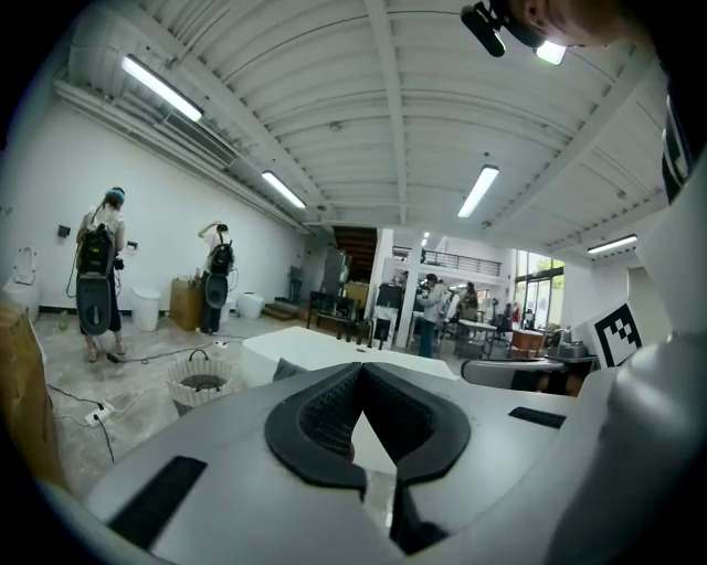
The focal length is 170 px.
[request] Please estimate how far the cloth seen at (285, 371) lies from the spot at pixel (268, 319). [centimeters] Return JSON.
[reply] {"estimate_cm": 320.1}
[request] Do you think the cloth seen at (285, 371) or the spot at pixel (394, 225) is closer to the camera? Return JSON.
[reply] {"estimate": "cloth seen at (285, 371)"}
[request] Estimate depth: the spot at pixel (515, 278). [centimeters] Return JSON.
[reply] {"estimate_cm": 581.3}
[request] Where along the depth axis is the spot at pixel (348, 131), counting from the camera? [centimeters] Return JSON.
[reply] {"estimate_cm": 161.2}
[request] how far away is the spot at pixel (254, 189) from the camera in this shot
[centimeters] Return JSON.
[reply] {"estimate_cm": 315.0}
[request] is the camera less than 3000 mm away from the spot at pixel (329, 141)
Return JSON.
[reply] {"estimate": true}
